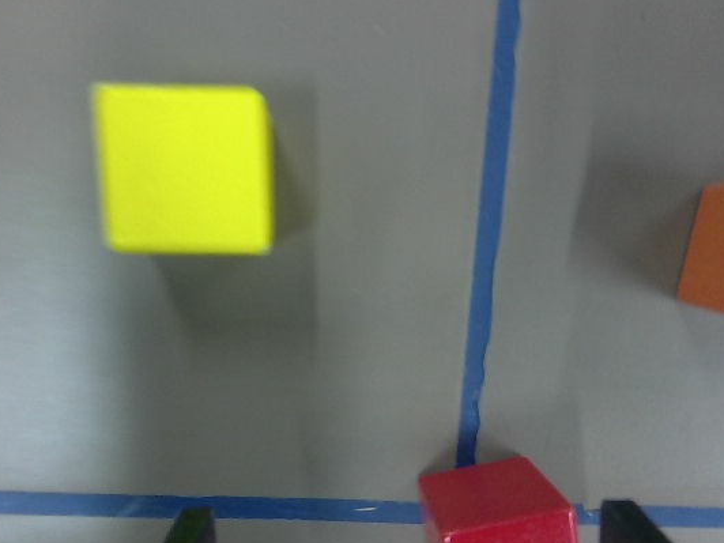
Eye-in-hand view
Measured from the camera, the point at (207, 21) is 23.5 centimeters away.
Measured from the camera, the point at (266, 399) is 25.5 centimeters away.
Measured from the camera, the point at (22, 6) is 22.8 centimeters away.
Measured from the camera, the point at (591, 404) is 26.9 centimeters away.
